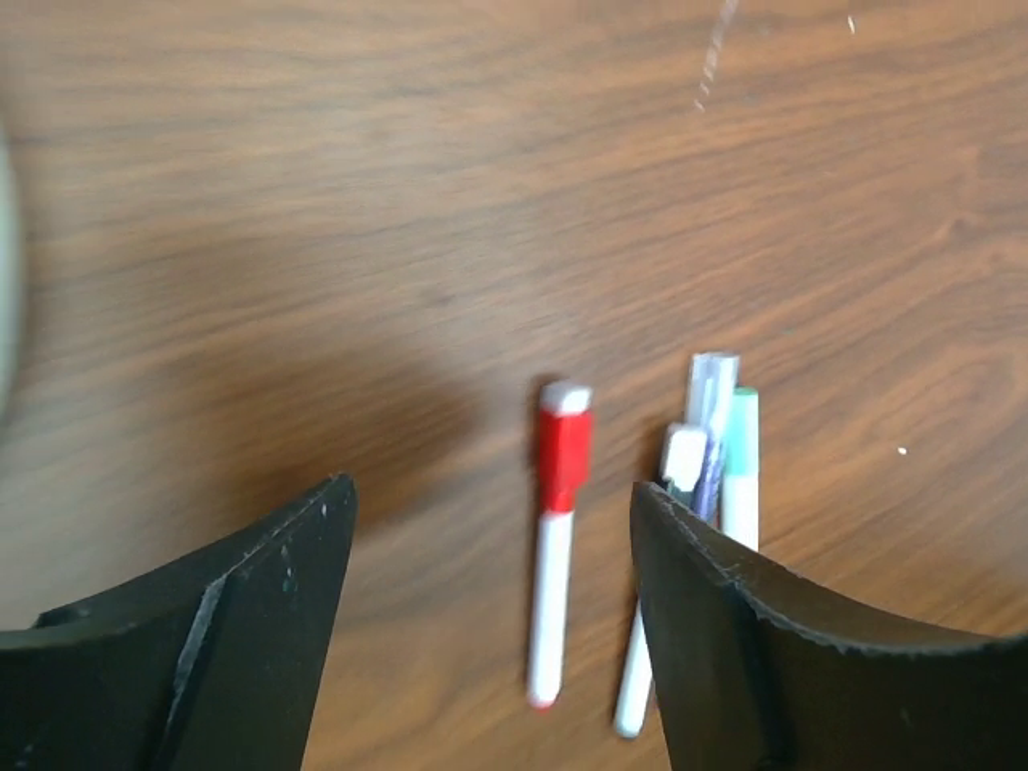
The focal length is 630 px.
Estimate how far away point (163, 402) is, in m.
0.150
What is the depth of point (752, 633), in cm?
7.2
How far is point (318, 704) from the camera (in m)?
0.183
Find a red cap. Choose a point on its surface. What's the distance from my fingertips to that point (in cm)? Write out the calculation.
Where the fingertips would meet: pixel (489, 494), depth ≈ 14.8 cm
Red cap: pixel (566, 418), depth ≈ 18.3 cm
Ahead = object depth − fingertip depth = 18.3 − 14.8 = 3.5 cm
Right of the fingertips ≈ 2.0 cm
Down from the fingertips ≈ -1.6 cm
Distance = √(ahead² + right² + down²) = √(3.5² + 2.0² + (-1.6)²) = 4.3 cm
